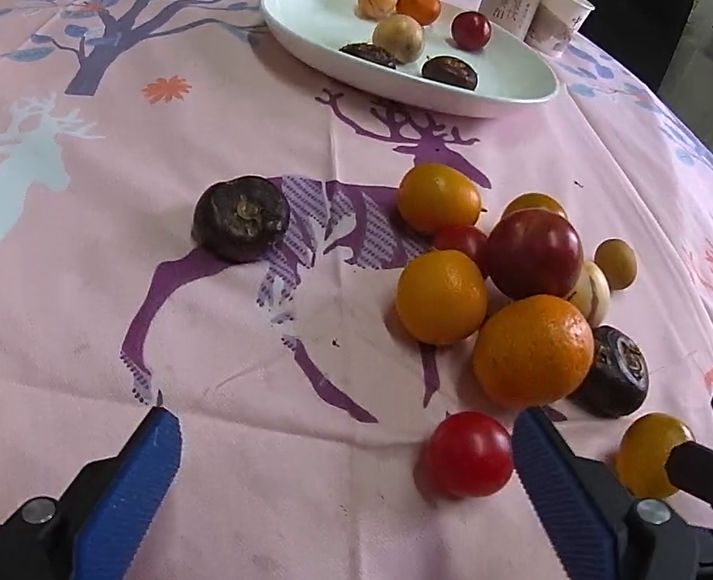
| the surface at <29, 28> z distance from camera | 298 millimetres |
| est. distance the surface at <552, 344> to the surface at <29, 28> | 455 millimetres |
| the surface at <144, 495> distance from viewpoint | 91 millimetres |
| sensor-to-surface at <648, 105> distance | 458 millimetres |
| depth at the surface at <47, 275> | 167 millimetres |
